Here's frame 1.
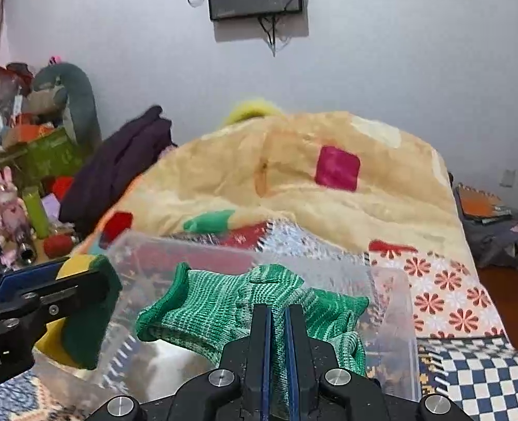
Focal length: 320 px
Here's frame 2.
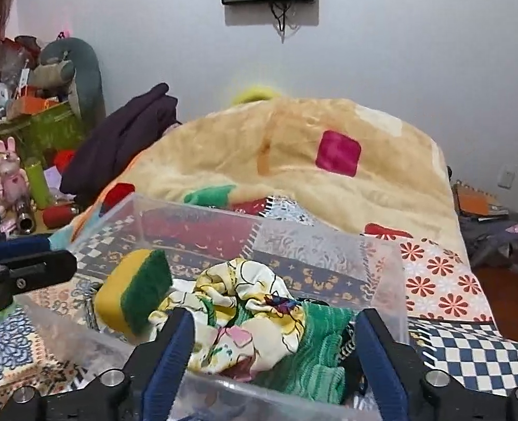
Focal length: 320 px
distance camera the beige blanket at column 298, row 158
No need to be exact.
The camera is 63 cm from the beige blanket at column 298, row 158.
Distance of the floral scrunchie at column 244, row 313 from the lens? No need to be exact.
Looks like 18 cm.
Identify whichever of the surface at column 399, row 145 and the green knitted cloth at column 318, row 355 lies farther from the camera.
That's the surface at column 399, row 145.
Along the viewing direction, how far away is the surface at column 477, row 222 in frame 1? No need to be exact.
About 106 cm.
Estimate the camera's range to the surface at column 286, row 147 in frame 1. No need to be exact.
Its depth is about 64 cm.
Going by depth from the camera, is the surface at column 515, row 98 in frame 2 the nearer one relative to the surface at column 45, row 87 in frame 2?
Yes.
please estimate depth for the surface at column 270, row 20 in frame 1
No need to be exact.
The depth is 121 cm.
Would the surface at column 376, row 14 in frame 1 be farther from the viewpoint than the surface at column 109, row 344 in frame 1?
Yes.
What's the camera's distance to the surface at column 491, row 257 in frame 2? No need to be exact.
I'd say 106 cm.
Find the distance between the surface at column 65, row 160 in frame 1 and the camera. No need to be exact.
Approximately 144 cm.
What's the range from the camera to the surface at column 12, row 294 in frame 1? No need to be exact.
Close to 13 cm.
